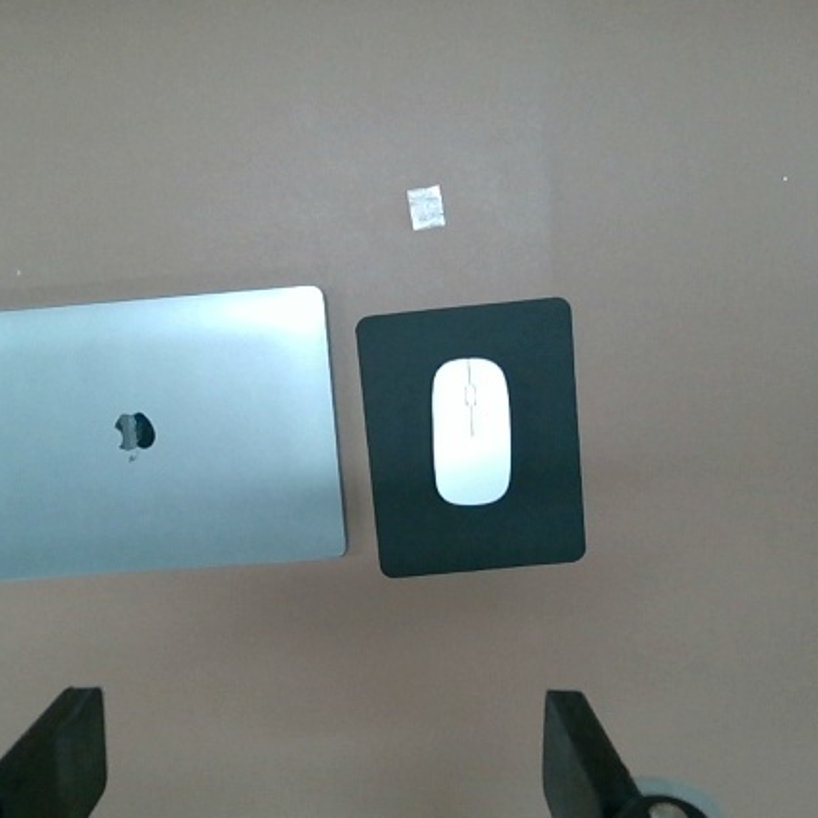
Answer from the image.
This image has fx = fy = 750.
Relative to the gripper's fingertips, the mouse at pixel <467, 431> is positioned 8.2 cm right, 2.3 cm up and 41.1 cm forward.
